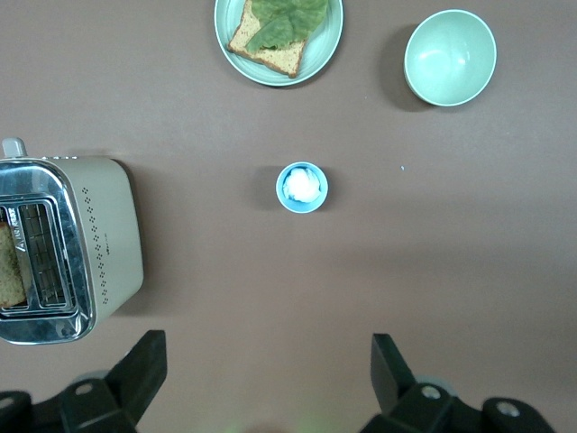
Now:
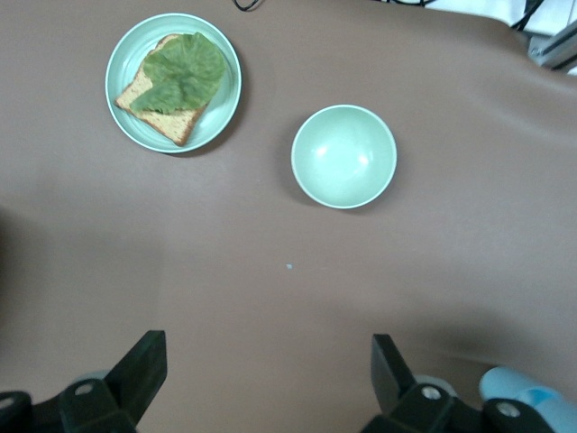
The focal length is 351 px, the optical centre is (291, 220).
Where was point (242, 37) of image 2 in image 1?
out of view
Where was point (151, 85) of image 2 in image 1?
[258, 24]
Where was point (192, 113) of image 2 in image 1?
[301, 44]
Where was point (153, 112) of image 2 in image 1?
[266, 49]
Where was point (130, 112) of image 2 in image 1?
[242, 54]
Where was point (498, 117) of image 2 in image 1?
out of view
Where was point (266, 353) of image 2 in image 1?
[393, 245]
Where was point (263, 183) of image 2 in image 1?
[370, 99]
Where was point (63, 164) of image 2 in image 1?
[184, 116]
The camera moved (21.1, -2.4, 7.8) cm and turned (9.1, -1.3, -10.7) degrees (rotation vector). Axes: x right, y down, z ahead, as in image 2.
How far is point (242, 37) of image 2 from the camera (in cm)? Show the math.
Match in image 1: out of view, so can't triangulate
Estimated depth ~ 51.1 cm
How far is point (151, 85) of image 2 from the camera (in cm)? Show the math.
Match in image 1: (258, 24)
Lens distortion: small
Corrected for the turn = (258, 24) rotated by (-9.1, 1.3, 10.7) degrees = (297, 90)
Shift in x = 297 - 151 = 146 px
Pixels from centre = 297 - 291 = 6 px
Depth = (focal length * move right - pixels from centre * move ahead) / shift = (351 * 21.1 - 6 * 7.8) / 146 = (7406.1 - 46.8) / 146 = 7359.3 / 146 = 50.4 cm
